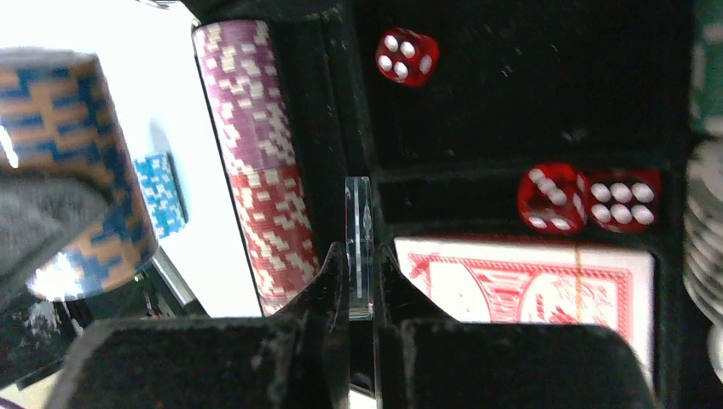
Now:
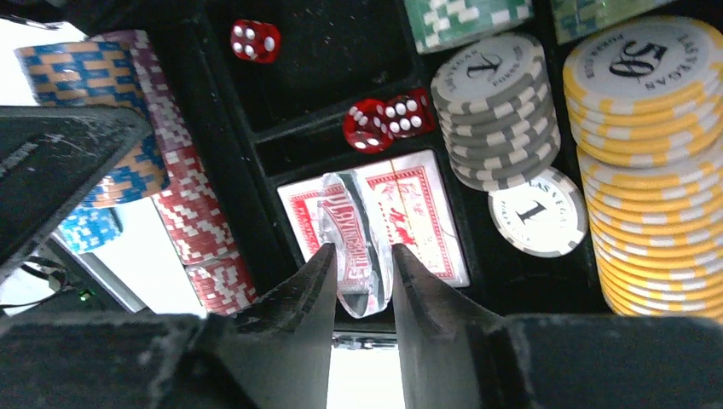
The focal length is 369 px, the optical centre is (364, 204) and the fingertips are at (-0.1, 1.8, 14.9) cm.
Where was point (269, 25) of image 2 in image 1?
[428, 40]
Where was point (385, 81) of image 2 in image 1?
[583, 141]
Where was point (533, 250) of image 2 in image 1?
out of view
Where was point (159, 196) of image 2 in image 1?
[248, 217]
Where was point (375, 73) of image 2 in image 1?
[566, 127]
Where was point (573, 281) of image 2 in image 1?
out of view
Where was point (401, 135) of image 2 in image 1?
[609, 226]
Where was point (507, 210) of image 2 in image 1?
out of view
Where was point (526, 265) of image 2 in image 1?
out of view
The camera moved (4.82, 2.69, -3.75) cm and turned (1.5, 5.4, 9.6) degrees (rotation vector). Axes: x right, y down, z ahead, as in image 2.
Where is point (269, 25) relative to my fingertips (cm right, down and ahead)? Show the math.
In image 1: (428, 40)
Lens distortion: small
With the camera's turn undone = (428, 40) rotated by (-1.5, -5.4, -9.6) degrees = (366, 47)
Shift in x = 366 - 269 = 97 px
Pixels from centre = 366 - 364 = 2 px
Depth = (focal length × move right - pixels from centre × move ahead) / shift = (369 × 4.82 - 2 × (-3.75)) / 97 = (1778.58 - (-7.5)) / 97 = 1786.08 / 97 = 18.4 cm
Right of the camera = (x - centre x) × depth / focal length = (269 - 364) × 18.4 / 369 = -4.7 cm
Down from the camera = (y - centre y) × depth / focal length = (25 - 204) × 18.4 / 369 = -8.9 cm
From the fingertips = (right, down, depth) - fingertips = (-4.7, -8.9, 18.4) - (-0.1, 1.8, 14.9) = (-4.6, -10.7, 3.5) cm
If I closed now, would that point be between the fingertips? no
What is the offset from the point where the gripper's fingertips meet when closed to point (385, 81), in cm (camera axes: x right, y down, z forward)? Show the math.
In image 1: (583, 141)
Lens distortion: small
With the camera's turn undone = (583, 141) rotated by (-1.5, -5.4, -9.6) degrees = (526, 123)
Shift in x = 526 - 385 = 141 px
Pixels from centre = 526 - 364 = 162 px
Depth = (focal length × move right - pixels from centre × move ahead) / shift = (369 × 4.82 - 162 × (-3.75)) / 141 = (1778.58 - (-607.5)) / 141 = 2386.08 / 141 = 16.9 cm
Right of the camera = (x - centre x) × depth / focal length = (385 - 364) × 16.9 / 369 = 1.0 cm
Down from the camera = (y - centre y) × depth / focal length = (81 - 204) × 16.9 / 369 = -5.6 cm
From the fingertips = (right, down, depth) - fingertips = (1.0, -5.6, 16.9) - (-0.1, 1.8, 14.9) = (1.1, -7.4, 2.0) cm
If I closed now, would that point be between the fingertips? no
